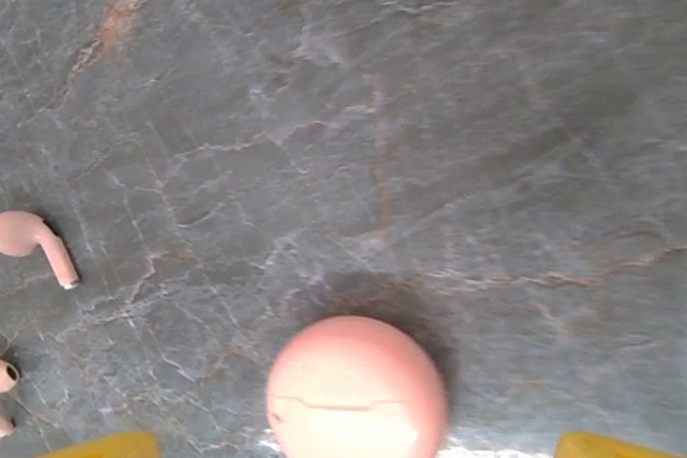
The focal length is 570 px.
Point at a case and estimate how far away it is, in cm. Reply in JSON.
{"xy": [356, 404], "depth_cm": 14.1}
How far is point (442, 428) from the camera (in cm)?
14.4
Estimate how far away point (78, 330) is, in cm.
19.8
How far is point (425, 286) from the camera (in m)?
0.153
